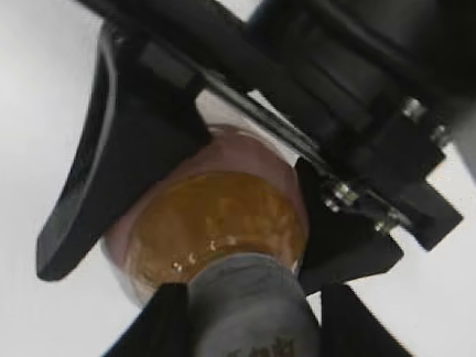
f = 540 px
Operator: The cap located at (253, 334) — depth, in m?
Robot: 0.105 m
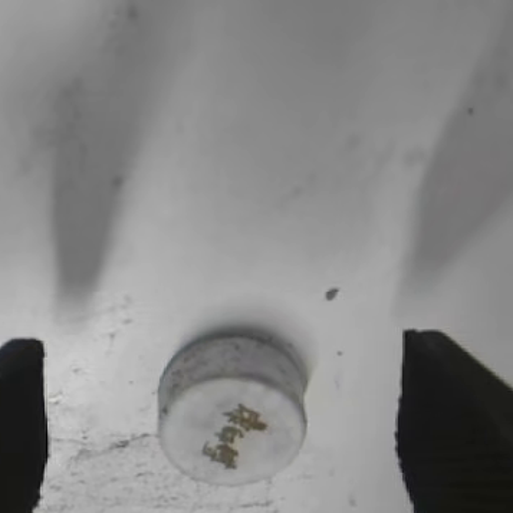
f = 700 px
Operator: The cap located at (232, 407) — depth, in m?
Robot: 0.131 m
